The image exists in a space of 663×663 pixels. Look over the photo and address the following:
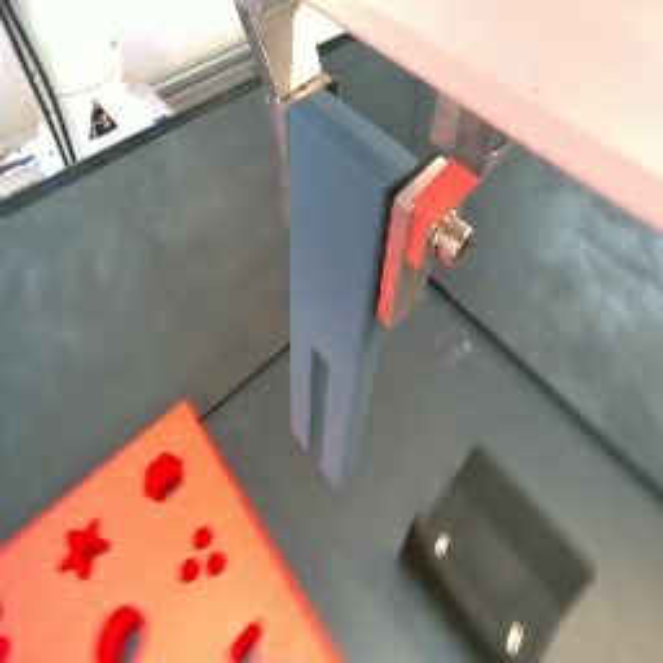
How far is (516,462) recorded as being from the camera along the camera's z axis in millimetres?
412

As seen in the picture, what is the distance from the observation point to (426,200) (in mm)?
105

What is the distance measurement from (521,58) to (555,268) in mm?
444

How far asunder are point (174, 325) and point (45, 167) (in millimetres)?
277

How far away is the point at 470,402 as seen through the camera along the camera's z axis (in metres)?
0.445

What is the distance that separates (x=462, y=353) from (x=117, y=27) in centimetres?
75.4

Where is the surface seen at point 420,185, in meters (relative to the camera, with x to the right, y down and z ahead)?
(0.026, -0.030, 0.108)

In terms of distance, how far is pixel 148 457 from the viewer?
35.9 cm

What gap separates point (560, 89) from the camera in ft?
0.205

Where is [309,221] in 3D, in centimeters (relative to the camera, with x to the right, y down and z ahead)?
(-0.5, -2.9, 13.9)

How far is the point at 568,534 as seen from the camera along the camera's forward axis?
377 millimetres

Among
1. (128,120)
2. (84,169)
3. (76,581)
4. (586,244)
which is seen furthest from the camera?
(128,120)

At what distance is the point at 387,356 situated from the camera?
475mm

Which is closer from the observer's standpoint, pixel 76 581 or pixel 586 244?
pixel 76 581

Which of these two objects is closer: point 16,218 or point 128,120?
point 16,218

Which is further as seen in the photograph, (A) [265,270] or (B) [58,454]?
(A) [265,270]

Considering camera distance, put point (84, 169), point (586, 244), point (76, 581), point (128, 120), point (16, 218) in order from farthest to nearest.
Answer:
1. point (128, 120)
2. point (586, 244)
3. point (84, 169)
4. point (16, 218)
5. point (76, 581)

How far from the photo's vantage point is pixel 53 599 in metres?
0.304

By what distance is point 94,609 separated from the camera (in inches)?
11.83

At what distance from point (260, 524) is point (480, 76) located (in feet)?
1.064

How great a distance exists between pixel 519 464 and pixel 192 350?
34.6 centimetres

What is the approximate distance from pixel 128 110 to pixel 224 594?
1.546 feet

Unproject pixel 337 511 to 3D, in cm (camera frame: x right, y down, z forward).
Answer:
(1.4, 12.7, 38.7)
